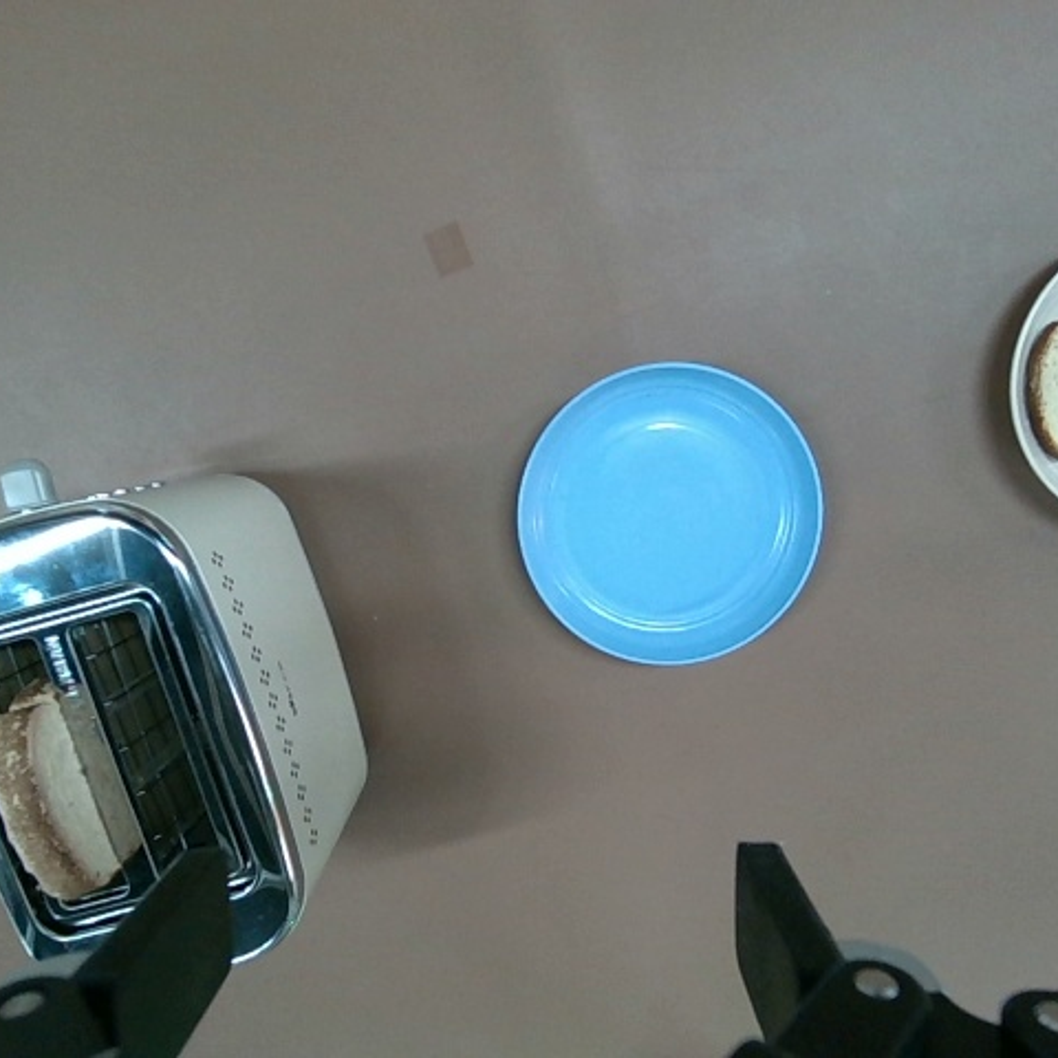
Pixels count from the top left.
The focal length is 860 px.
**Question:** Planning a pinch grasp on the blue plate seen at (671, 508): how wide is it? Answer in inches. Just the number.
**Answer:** 7.8

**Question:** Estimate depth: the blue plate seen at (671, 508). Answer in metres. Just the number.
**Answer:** 0.569

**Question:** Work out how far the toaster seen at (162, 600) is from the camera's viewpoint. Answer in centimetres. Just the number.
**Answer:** 40.5

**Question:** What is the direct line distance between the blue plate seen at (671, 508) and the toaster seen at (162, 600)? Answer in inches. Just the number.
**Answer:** 12.5

